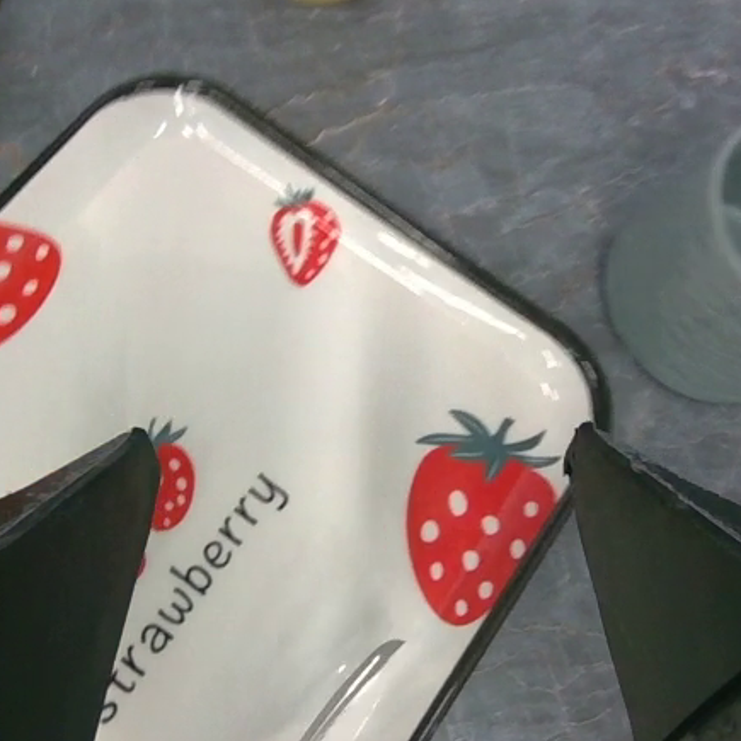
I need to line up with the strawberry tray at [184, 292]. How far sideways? left by 7.7 centimetres
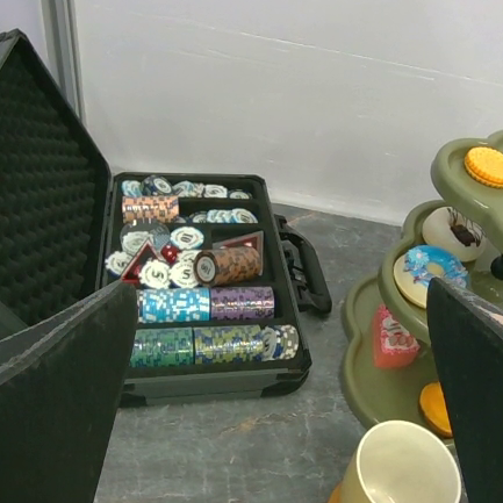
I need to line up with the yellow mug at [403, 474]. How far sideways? right by 9.6 centimetres
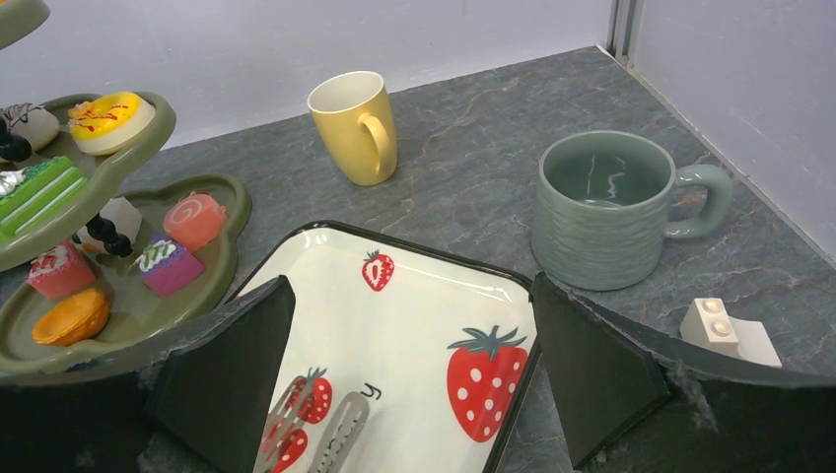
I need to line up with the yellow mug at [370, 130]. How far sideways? left by 4.0 centimetres
